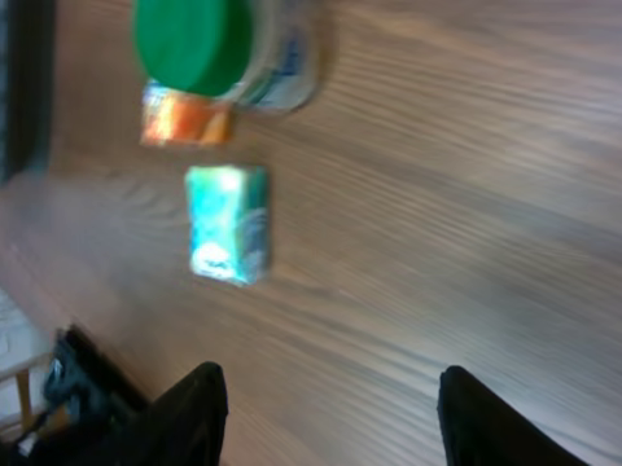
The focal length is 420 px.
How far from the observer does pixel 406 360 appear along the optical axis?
0.783 ft

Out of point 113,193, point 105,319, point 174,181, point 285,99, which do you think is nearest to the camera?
point 285,99

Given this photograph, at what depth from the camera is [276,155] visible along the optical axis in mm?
278

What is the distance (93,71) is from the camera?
401 millimetres

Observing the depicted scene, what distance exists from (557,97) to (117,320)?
42.4 centimetres

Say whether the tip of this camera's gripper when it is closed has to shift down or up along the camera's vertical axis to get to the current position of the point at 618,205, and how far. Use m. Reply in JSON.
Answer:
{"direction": "up", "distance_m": 0.046}

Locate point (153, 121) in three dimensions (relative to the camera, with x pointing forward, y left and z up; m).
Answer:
(0.264, 0.097, 0.069)

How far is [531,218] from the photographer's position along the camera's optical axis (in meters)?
0.19

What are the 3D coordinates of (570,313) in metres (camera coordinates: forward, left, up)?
(0.183, -0.118, -0.037)

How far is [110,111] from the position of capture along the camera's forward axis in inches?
15.42

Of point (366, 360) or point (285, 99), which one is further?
point (366, 360)

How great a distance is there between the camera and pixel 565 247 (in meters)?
0.18

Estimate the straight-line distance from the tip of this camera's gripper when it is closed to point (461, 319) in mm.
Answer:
141

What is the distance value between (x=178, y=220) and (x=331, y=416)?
193mm

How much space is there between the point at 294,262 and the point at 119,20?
0.27 metres

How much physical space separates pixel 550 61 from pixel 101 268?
42.6 cm

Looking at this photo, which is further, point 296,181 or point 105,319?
point 105,319

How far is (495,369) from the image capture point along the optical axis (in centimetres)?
20.8

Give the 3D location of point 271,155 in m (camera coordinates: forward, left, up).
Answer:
(0.280, 0.026, 0.051)

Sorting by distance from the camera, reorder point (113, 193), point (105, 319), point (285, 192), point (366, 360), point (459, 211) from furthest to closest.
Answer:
point (105, 319) > point (113, 193) > point (285, 192) > point (366, 360) > point (459, 211)

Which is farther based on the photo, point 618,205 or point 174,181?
point 174,181

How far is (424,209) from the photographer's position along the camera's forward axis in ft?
0.72

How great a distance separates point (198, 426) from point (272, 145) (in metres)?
0.22

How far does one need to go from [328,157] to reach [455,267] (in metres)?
0.10

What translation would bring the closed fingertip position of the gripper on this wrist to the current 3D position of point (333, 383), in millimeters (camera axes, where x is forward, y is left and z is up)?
(178, -10, -64)

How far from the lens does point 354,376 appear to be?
0.26 meters

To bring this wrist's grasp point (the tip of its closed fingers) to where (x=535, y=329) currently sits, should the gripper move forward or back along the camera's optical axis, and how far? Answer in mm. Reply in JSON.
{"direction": "forward", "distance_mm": 99}
